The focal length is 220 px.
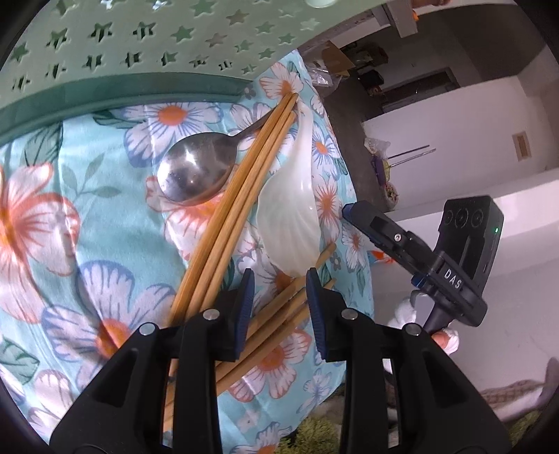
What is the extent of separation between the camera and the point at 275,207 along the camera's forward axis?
0.484 feet

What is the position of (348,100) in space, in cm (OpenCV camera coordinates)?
(83.4, -150.5, 225.0)

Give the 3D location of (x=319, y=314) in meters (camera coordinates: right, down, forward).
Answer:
(0.016, 0.038, 0.082)

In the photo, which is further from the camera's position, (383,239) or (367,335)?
(383,239)

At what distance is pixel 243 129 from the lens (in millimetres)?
135

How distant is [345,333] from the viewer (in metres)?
0.071

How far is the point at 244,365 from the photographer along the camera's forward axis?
99mm

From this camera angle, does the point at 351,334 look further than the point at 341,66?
No

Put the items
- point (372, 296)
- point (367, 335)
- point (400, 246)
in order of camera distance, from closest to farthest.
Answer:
1. point (367, 335)
2. point (400, 246)
3. point (372, 296)

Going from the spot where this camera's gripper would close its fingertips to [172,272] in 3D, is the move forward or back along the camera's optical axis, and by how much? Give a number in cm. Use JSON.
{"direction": "back", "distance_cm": 4.3}

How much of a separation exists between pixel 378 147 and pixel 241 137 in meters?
2.561

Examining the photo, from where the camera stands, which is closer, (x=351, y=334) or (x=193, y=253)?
(x=351, y=334)

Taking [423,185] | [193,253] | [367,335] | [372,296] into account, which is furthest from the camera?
[423,185]

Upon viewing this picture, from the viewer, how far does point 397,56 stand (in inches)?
118.49

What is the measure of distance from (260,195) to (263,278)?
0.173 ft

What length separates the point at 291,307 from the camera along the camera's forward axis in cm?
13.8

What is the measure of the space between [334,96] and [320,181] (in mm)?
2175

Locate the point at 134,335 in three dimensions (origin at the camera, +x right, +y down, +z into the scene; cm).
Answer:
(-5.5, 4.2, 5.8)

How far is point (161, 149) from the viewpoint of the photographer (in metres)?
0.092

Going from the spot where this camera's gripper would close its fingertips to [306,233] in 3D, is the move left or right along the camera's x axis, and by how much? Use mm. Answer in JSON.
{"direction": "right", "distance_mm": 20}

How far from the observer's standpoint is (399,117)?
2.065 metres

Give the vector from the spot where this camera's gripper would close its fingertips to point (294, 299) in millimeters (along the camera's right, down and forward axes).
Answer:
(10, 19, 12)

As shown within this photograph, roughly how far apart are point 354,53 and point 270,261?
4.769 meters

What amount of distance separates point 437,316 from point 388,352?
5.75 inches

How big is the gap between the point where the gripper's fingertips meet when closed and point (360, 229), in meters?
0.070

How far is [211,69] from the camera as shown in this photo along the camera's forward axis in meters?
0.094

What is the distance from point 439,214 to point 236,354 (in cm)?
115.7
